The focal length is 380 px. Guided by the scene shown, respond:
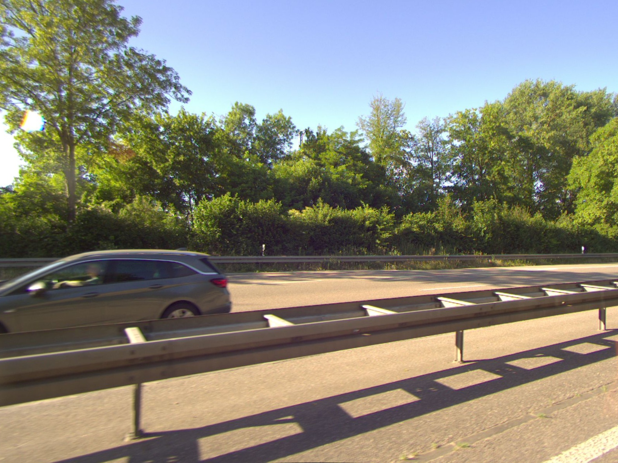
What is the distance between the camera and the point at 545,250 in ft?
105

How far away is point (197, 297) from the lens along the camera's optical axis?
22.1 feet

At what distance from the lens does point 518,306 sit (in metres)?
5.35

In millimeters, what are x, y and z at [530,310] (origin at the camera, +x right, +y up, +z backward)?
(3176, -1095, -5368)

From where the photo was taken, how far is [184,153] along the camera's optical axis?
1150 inches

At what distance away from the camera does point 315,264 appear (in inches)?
806

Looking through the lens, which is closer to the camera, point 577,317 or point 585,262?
point 577,317

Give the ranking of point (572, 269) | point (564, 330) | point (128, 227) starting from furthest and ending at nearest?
point (572, 269), point (128, 227), point (564, 330)

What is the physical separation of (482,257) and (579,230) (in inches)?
706

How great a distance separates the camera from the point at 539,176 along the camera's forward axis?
209 ft

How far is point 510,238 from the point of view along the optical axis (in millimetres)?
30024

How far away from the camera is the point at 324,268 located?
1918 cm

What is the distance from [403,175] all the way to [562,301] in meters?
51.4

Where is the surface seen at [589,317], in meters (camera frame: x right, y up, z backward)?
(6.11, -1.79, -8.10)

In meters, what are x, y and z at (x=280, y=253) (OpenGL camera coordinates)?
(-1.46, -1.11, -19.91)

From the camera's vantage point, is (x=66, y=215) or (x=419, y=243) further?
(x=419, y=243)

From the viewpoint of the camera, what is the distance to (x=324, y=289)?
12325mm

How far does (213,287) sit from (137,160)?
2821 cm

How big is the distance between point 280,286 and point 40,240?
14.2m

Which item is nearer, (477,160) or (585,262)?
(585,262)

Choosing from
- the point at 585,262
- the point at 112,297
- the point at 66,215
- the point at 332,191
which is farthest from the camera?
the point at 332,191

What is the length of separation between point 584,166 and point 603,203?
18.4 ft

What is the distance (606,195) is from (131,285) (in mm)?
51680
